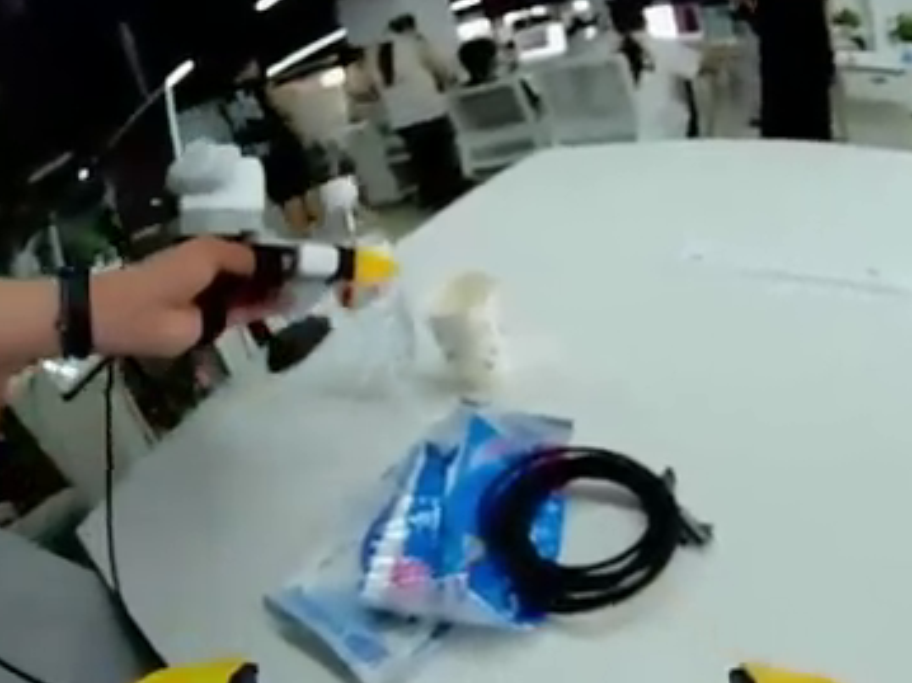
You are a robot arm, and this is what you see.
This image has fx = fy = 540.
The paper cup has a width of 0.053 m.
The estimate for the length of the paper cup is 0.103 m.
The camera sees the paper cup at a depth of 0.411 m.
